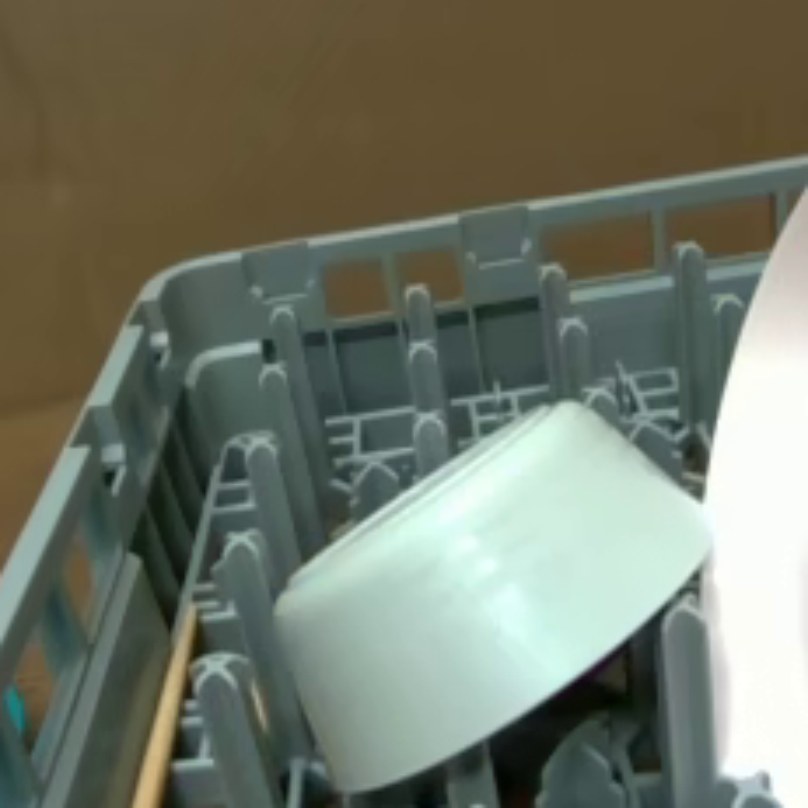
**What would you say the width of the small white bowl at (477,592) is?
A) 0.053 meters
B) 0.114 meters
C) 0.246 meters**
A

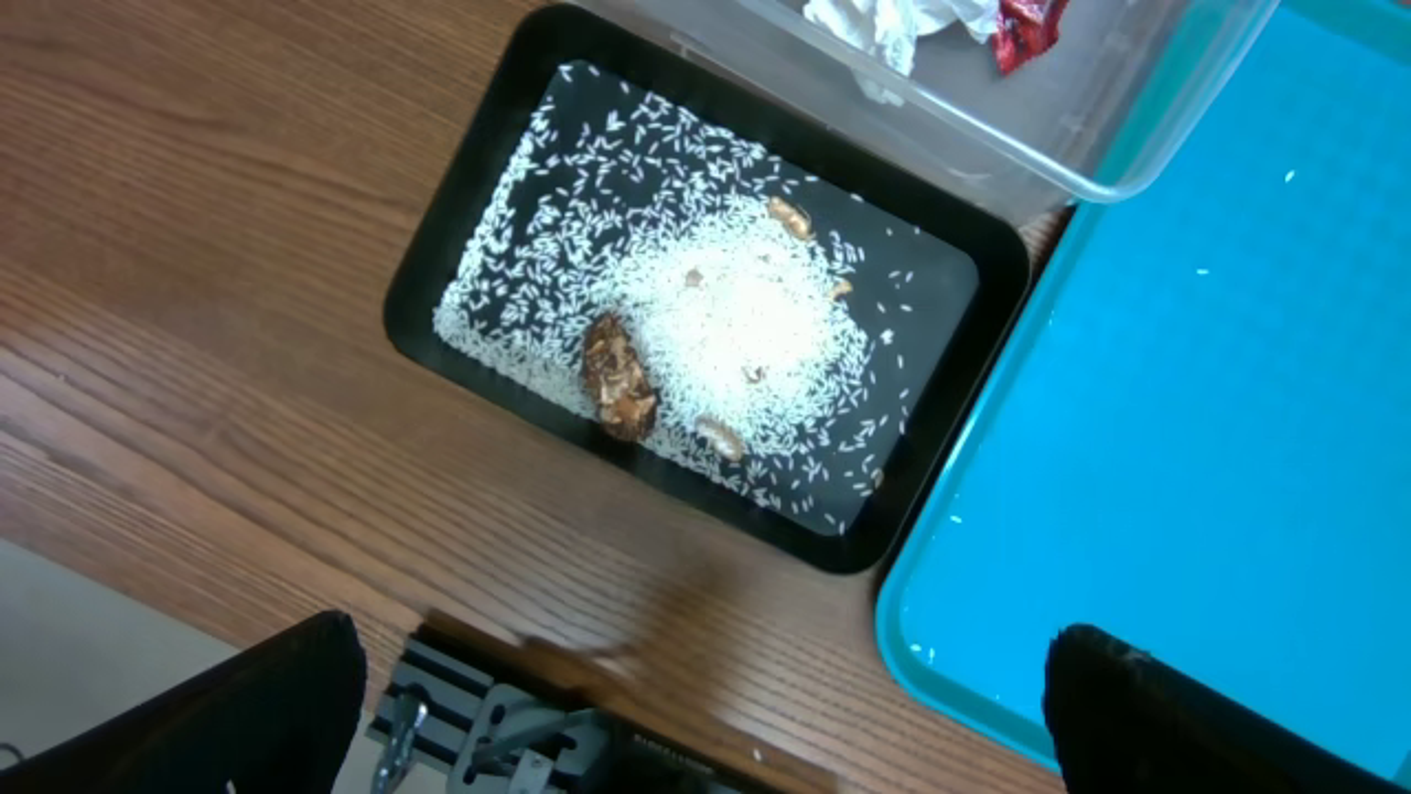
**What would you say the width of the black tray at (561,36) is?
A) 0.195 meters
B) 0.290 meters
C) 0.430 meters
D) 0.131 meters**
A

